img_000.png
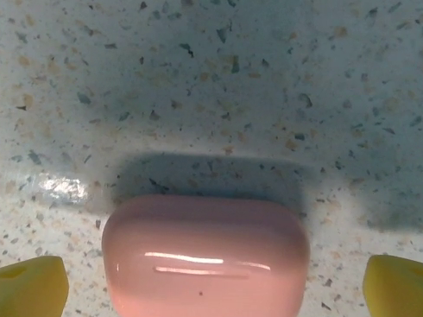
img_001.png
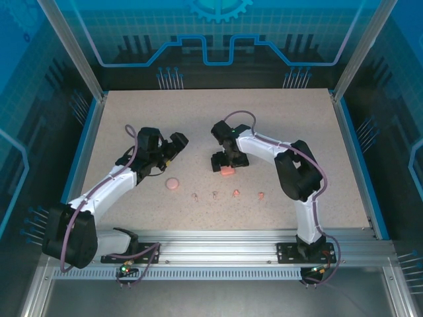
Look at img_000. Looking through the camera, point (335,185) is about 102 millimeters away.
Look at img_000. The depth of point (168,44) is 91 millimeters.
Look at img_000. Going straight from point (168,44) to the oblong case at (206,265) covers 60 millimeters.
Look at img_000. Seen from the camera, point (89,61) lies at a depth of 94 millimeters.
